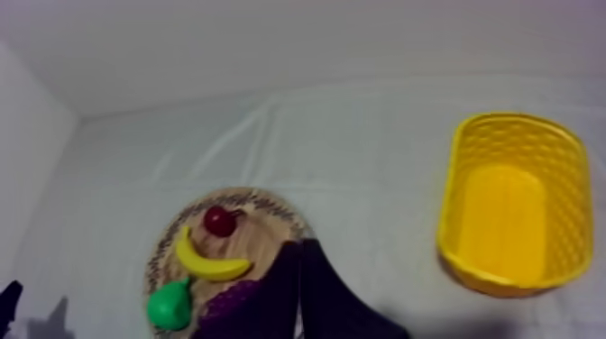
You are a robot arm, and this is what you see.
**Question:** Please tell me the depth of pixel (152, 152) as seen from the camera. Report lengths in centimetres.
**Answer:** 71.3

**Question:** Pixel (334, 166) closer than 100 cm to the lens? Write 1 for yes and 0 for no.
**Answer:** 1

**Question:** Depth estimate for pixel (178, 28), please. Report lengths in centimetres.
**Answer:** 60.5

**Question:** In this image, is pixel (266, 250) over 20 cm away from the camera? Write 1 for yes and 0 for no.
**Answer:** 1

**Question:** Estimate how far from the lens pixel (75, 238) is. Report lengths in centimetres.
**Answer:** 64.9

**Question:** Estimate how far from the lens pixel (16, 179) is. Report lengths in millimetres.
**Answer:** 720

